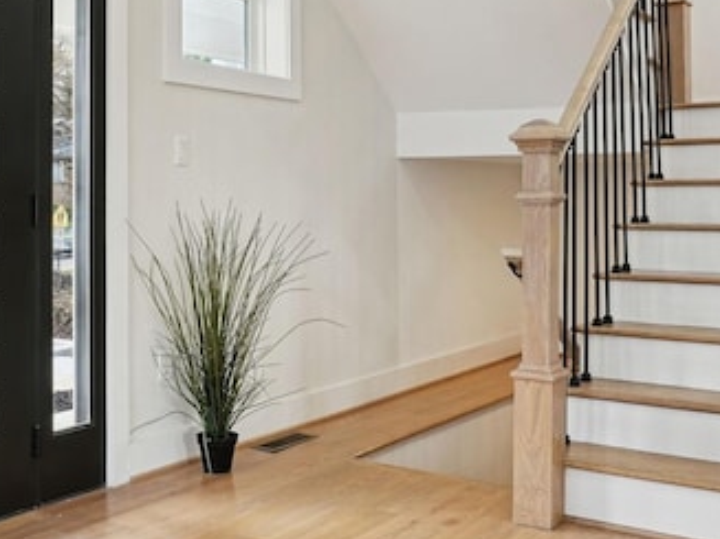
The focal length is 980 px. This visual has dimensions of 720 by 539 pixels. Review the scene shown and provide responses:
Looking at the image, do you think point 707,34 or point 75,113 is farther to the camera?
point 707,34

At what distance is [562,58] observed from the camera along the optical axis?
4.51 m

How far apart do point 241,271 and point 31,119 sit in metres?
1.21

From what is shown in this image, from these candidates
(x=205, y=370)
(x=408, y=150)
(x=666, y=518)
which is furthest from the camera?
(x=408, y=150)

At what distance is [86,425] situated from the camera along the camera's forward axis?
3482 mm

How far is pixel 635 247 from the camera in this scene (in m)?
4.02

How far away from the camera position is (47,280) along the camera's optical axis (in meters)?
3.30

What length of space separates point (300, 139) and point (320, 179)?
0.24 metres

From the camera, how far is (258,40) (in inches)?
173

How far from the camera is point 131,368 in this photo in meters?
3.66

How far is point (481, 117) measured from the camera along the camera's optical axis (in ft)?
16.4

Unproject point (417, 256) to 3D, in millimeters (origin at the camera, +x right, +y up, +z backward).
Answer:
(311, 77, -5514)

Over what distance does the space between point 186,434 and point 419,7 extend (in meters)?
2.19

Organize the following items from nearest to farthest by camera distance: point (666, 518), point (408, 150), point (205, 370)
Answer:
point (666, 518), point (205, 370), point (408, 150)

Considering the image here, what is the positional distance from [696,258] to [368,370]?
1.81 m

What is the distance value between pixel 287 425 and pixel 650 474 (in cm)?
184

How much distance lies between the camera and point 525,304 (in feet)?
10.6

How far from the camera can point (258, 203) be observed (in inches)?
168

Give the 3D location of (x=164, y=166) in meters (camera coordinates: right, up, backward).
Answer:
(-0.76, 0.40, -3.75)

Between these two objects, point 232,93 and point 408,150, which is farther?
point 408,150

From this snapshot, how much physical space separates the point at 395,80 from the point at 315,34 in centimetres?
61

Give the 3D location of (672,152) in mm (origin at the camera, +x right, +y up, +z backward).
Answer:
(1339, 508, -4352)

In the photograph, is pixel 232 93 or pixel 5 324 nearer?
pixel 5 324
